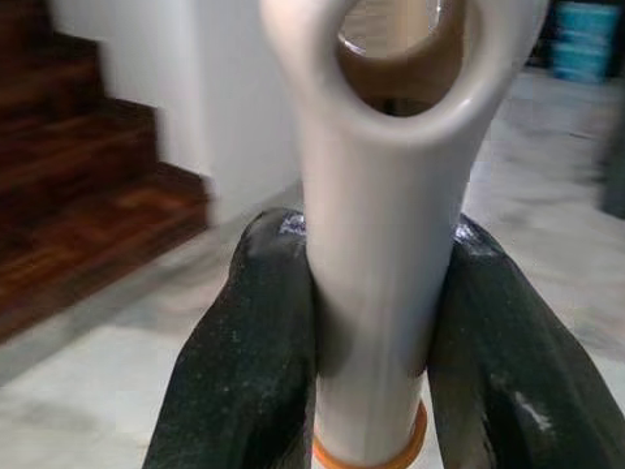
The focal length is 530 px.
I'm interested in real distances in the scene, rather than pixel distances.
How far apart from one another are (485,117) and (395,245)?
0.062ft

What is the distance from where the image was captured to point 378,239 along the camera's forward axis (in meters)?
0.066

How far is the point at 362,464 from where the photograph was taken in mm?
105

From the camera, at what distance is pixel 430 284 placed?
0.073 metres

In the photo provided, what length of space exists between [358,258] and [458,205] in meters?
0.015

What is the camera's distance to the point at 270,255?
0.077 meters

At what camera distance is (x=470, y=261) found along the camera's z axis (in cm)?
7.6

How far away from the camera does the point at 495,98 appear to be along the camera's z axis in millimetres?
59

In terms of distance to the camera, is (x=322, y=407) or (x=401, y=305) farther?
(x=322, y=407)

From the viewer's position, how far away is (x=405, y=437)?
9.9 centimetres

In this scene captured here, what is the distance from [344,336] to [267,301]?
0.016 meters

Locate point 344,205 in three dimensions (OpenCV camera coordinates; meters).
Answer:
(0.004, -0.004, 0.065)

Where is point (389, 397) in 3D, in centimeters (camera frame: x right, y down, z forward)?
(1.3, 2.8, 9.2)

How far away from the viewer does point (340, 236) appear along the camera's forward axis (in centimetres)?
6.8

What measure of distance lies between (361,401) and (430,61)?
5.9 cm

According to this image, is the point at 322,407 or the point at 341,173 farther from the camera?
the point at 322,407

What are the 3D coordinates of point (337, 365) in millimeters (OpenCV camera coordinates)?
(4, 21, 87)

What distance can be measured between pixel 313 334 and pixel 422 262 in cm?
1.7

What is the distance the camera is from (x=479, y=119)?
0.060 meters
